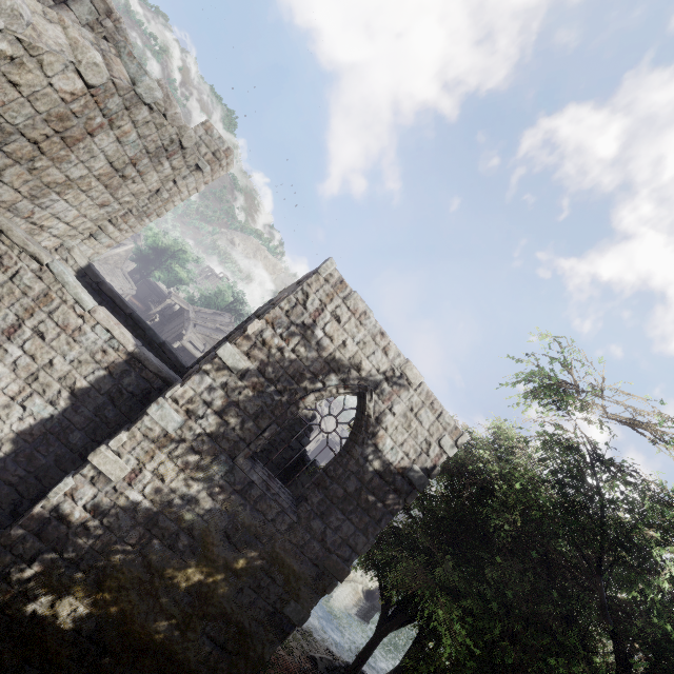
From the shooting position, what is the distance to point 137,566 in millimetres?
6754

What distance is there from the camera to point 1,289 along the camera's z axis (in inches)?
275

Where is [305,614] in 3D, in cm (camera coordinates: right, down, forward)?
(-73, 648, 787)

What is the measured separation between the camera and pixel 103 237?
10.6 m

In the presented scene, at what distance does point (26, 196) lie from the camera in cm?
750

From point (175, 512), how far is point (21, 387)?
4.21 m

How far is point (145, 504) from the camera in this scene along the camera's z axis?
678 cm

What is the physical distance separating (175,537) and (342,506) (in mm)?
3663

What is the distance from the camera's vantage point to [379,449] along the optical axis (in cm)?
836

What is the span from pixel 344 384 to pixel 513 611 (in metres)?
6.44

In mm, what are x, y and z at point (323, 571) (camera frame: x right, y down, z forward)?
(-312, 5562, 8000)

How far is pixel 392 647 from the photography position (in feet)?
98.5

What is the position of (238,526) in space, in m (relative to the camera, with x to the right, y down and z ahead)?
(-2.15, 4.12, 7.35)

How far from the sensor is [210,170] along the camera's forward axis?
11625mm

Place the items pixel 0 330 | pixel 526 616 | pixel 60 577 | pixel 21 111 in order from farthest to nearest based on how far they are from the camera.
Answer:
pixel 526 616, pixel 0 330, pixel 60 577, pixel 21 111

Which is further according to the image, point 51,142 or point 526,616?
point 526,616

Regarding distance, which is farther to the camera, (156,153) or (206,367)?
(156,153)

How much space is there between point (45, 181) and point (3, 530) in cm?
724

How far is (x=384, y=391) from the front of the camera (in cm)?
836

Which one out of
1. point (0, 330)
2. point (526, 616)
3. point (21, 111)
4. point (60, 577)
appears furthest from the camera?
point (526, 616)

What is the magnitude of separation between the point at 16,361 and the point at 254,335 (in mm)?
4986

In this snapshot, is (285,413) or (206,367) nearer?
(206,367)

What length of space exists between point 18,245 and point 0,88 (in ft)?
9.87
